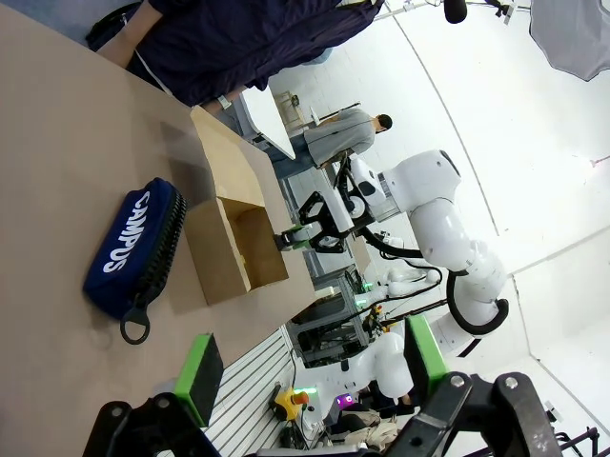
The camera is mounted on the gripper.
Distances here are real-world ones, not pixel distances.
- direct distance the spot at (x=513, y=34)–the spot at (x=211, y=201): 4.8 m.
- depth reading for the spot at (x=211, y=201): 0.6 m.
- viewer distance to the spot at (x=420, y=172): 0.6 m.
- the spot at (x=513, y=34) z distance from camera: 3.5 m.
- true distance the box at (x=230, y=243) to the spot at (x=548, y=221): 4.2 m.
